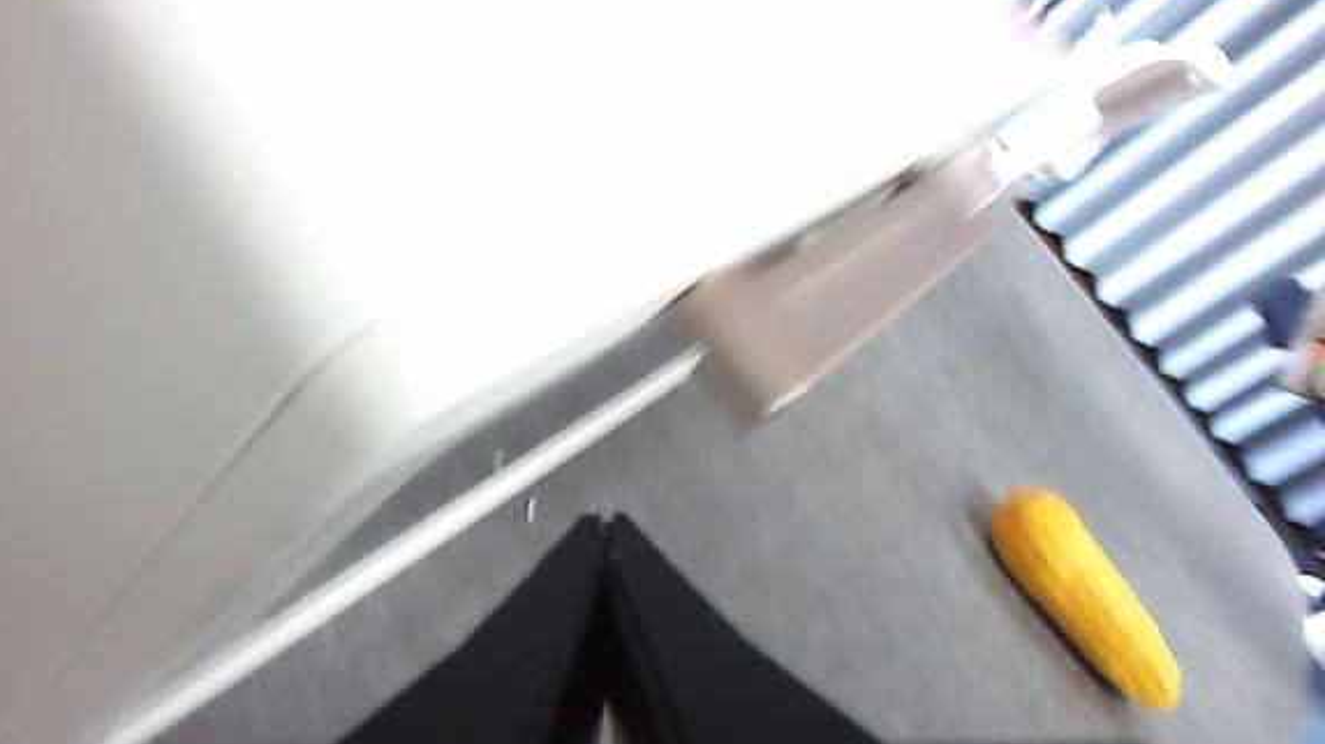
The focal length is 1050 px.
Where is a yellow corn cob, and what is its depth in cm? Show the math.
Position in the image: (1087, 592)
Edges: (1053, 628), (1124, 575)
Span in the image = √((1124 − 1053)² + (628 − 575)²) = 89 px
Real span ≈ 4.7 cm
Distance from the camera = focal length × real span / span in the image = 1050 × 4.7 / 89 = 55.4 cm
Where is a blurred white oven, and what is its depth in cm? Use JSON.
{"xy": [311, 63], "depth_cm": 12.6}
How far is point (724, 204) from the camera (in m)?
0.17
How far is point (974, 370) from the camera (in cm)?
68.3
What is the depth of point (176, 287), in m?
0.12
